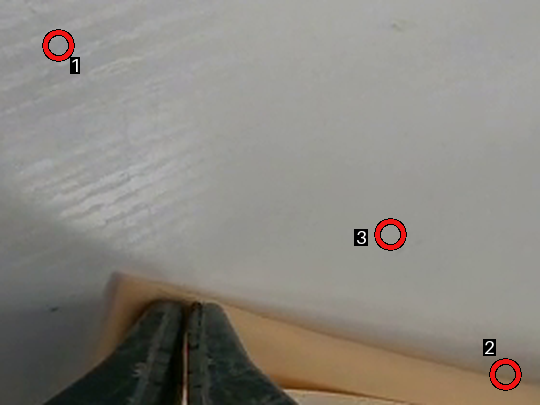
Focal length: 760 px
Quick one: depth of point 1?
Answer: 122 mm
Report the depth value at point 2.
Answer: 242 mm
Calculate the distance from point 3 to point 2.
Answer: 84 mm
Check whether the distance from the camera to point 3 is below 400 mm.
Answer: Yes
